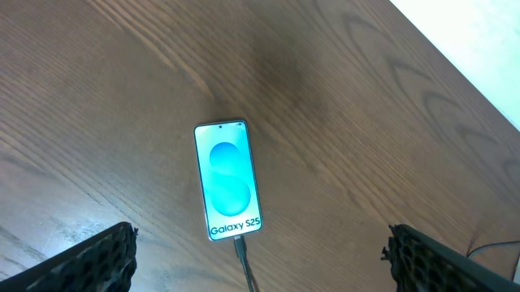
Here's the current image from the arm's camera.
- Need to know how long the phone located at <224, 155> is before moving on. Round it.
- roughly 14 cm
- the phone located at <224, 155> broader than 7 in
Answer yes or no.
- no
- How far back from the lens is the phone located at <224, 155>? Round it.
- roughly 34 cm
